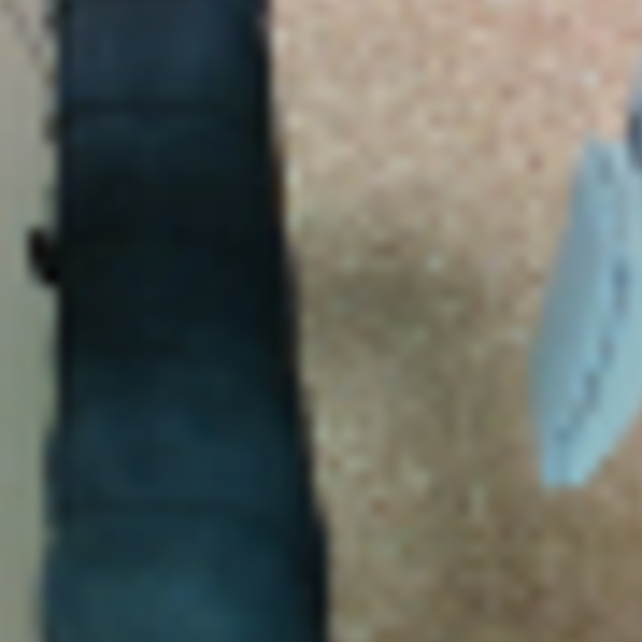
Between point (263,378) and point (520,577), the one that lies farther from the camera is point (520,577).
The estimated distance from point (249,520) to point (149,620) is 1.5 cm.
Straight-line distance, point (21,535) to point (520,577): 10.5 cm.
Of point (149,620) and point (349,306), the one sitting further away is point (349,306).
The distance between the lens and point (249,520) is 15.6 cm.
Between point (206,549) and point (21,535), the one that lies farther from the camera is point (21,535).
In the real scene, point (263,378) and point (206,549) are separated by 2.4 cm, point to point.
